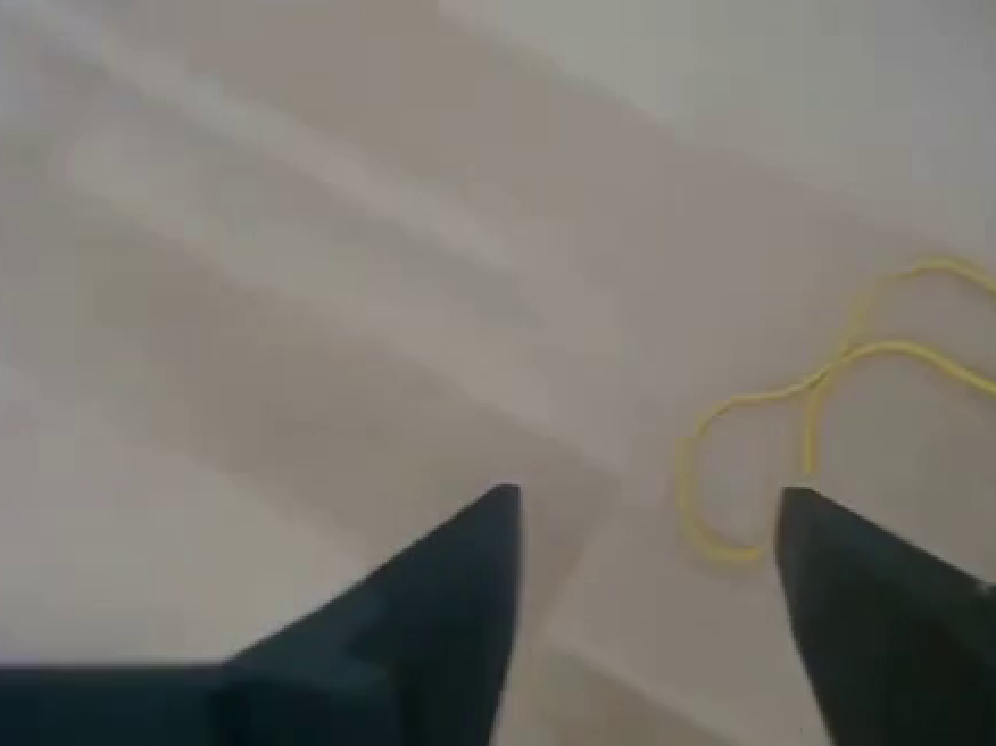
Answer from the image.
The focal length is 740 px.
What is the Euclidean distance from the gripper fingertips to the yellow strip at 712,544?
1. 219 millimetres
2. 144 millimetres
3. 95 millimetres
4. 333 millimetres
3. 95 millimetres
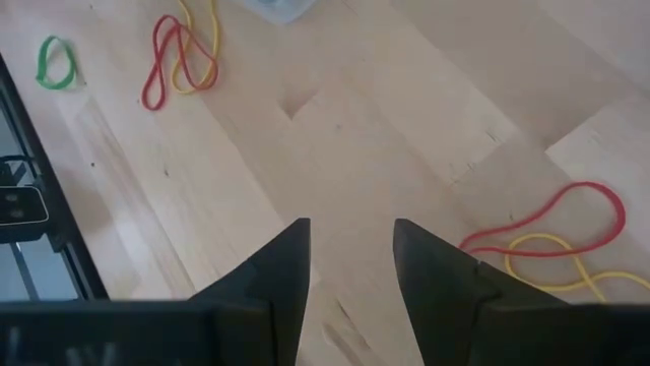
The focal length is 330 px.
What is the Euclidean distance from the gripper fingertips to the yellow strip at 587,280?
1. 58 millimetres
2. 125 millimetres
2. 125 millimetres
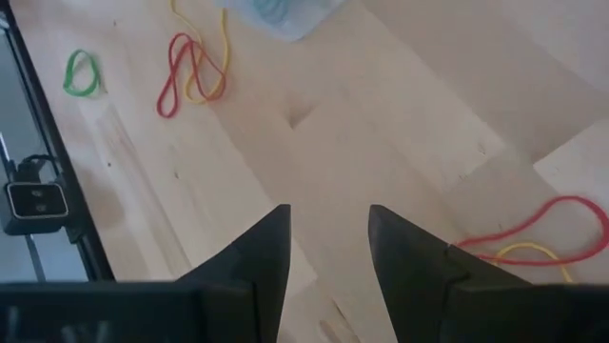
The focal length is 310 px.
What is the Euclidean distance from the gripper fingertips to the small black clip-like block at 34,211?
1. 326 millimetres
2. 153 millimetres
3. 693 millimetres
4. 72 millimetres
1. 326 millimetres
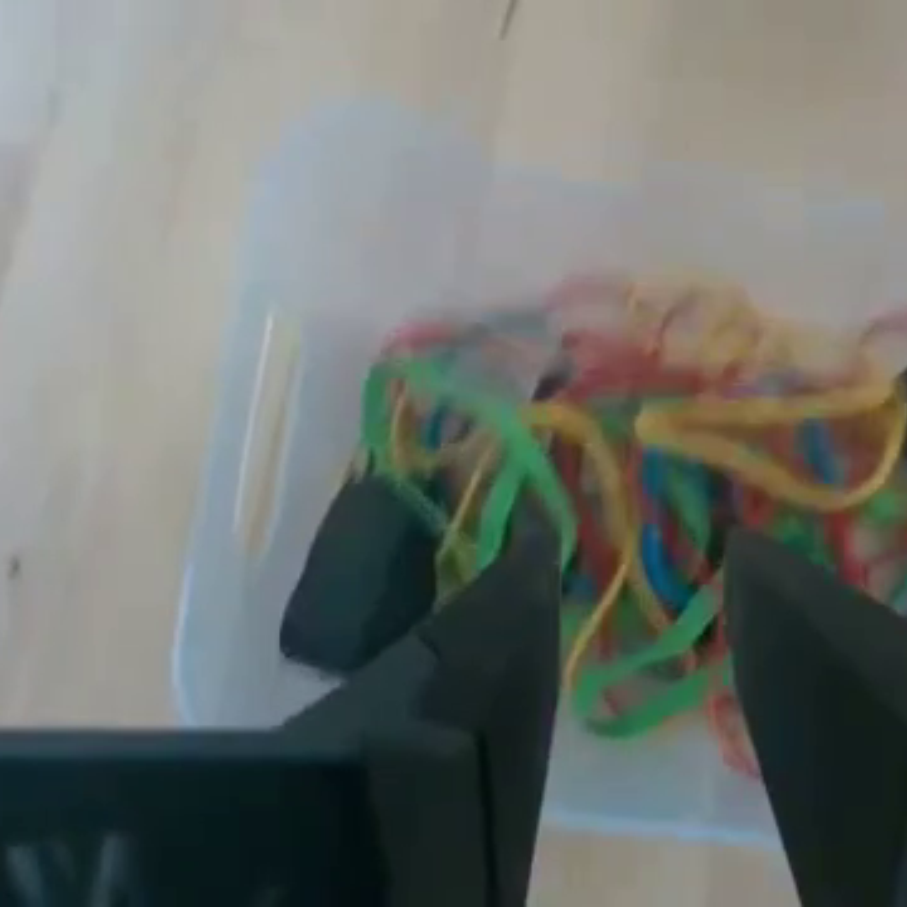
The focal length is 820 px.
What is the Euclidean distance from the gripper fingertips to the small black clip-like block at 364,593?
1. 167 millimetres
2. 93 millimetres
2. 93 millimetres
